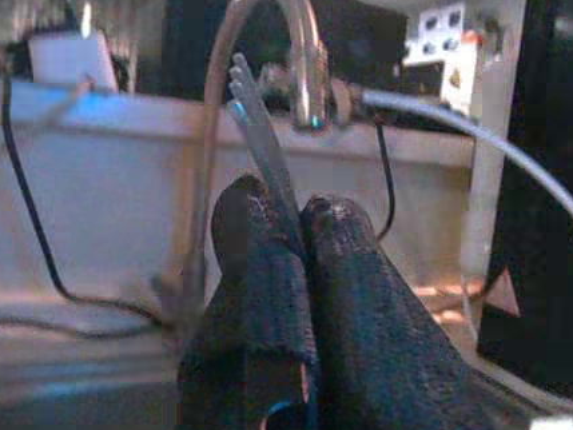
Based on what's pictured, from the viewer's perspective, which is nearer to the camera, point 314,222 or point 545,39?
point 314,222

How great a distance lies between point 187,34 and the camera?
546mm

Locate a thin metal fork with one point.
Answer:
(255,116)

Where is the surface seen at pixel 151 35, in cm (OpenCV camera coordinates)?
(-14.6, -19.3, 56.6)

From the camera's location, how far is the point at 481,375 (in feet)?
1.82

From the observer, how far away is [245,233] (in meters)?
0.08

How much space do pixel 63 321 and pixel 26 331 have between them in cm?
3.2

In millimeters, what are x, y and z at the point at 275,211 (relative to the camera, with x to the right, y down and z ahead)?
(-2, 0, 90)

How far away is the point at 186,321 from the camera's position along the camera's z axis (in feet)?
1.54

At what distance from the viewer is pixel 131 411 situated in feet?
1.45

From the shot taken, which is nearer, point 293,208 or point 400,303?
point 400,303

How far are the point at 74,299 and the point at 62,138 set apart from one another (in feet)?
0.47

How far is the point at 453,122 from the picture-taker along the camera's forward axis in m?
0.38

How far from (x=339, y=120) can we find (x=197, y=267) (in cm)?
22.6

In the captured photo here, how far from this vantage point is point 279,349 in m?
0.06

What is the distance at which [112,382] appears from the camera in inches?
17.12

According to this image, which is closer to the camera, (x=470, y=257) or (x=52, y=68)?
(x=52, y=68)

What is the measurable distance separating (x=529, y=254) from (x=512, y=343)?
9.1 cm
